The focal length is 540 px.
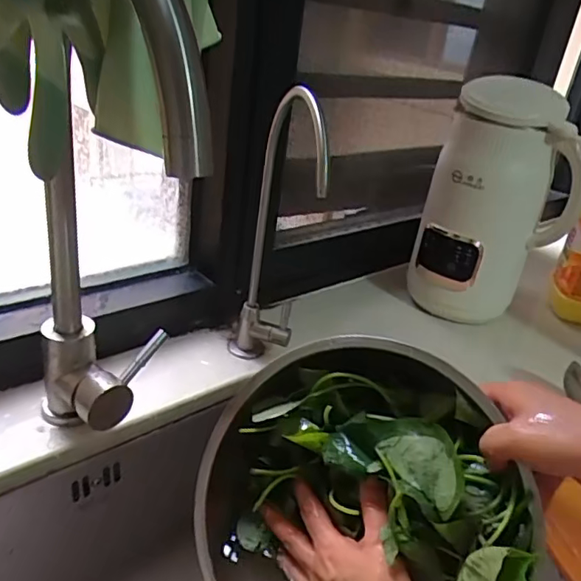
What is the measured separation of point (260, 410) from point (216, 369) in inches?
6.69

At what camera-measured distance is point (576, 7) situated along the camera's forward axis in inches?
48.99

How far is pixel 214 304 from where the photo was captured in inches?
26.74

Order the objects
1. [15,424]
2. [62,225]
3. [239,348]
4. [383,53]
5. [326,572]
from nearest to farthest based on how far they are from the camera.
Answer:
1. [326,572]
2. [62,225]
3. [15,424]
4. [239,348]
5. [383,53]

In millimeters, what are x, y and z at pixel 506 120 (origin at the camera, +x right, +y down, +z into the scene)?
(268, -210, 667)

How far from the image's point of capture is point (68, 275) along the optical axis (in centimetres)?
44.8

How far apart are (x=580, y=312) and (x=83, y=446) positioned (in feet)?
2.393

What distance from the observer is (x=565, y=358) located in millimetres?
724

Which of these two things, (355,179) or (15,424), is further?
(355,179)

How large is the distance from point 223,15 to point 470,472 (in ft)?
1.504

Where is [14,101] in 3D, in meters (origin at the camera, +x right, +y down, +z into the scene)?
(-0.159, -0.109, 0.310)

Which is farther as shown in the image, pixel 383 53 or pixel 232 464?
pixel 383 53

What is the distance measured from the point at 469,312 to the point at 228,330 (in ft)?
1.135

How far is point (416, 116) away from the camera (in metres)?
0.847

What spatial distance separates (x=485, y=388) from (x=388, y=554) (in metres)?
0.130

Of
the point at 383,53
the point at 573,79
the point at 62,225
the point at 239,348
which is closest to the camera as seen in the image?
the point at 62,225

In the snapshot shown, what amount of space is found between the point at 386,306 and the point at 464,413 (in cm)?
44.0

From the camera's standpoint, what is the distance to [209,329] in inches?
26.51

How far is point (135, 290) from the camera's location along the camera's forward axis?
0.638 metres

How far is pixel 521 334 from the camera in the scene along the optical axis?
30.14 inches

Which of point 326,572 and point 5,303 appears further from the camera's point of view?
point 5,303

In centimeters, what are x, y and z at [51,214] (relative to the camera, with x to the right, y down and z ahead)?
(-18.7, -5.9, 42.4)

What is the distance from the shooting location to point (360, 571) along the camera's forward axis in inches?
14.32
